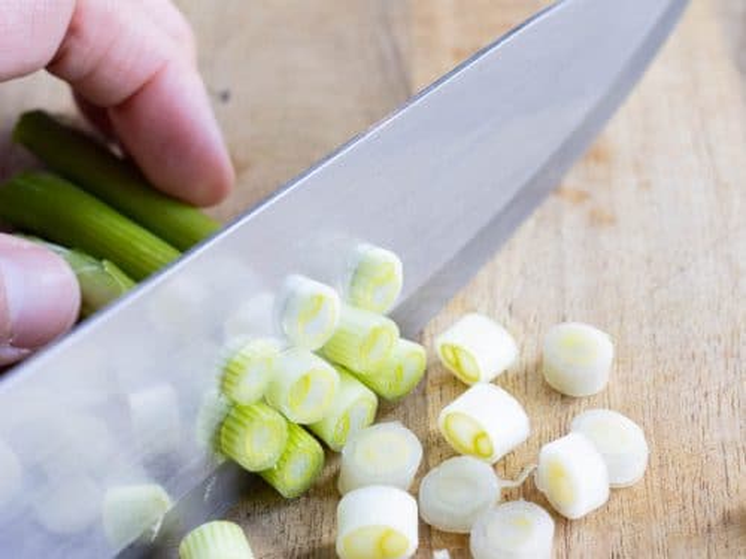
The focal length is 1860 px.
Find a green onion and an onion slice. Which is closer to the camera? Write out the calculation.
Green onion: at (111, 179), depth ≈ 34.7 cm
Onion slice: at (484, 422), depth ≈ 29.9 cm
Depths: 29.9 < 34.7
Closer: onion slice
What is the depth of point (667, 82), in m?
0.377
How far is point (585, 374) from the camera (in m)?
0.309
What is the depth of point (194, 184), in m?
0.344
